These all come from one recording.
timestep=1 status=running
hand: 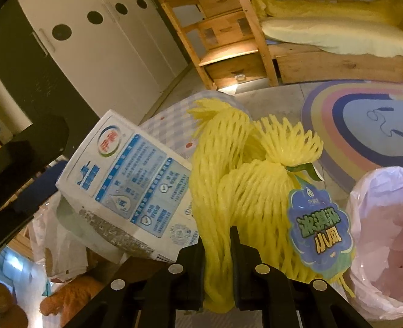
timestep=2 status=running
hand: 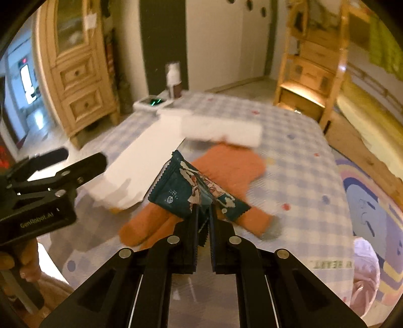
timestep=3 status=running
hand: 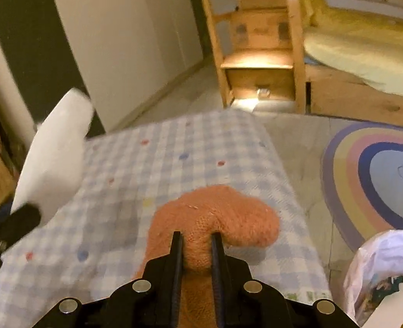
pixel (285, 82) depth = 1276 mm
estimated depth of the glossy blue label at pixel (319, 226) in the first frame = 89 mm
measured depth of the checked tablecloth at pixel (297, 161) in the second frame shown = 209 mm
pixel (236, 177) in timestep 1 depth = 117 mm
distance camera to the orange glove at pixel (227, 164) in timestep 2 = 171 mm
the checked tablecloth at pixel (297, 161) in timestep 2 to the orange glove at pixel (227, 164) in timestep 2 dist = 125 mm
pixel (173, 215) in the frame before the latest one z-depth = 139 mm
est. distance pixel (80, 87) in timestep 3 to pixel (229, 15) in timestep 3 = 1006 mm
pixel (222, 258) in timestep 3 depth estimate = 90 mm
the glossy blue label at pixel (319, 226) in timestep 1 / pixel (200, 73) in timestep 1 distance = 1285 mm
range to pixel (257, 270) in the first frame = 67 mm
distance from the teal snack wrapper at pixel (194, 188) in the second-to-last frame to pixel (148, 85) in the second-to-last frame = 1055 mm
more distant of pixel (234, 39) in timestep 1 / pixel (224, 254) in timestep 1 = Pixel (234, 39) in timestep 1
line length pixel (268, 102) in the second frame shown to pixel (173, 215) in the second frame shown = 1587 mm
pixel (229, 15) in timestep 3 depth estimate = 1316 mm
